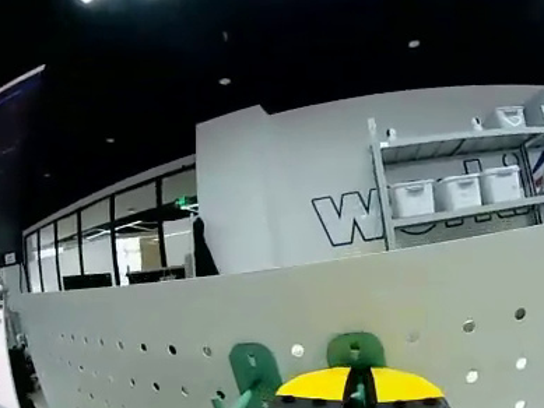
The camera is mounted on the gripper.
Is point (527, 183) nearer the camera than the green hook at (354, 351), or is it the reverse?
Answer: Should be the green hook at (354, 351).
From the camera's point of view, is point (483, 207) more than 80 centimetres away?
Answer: yes
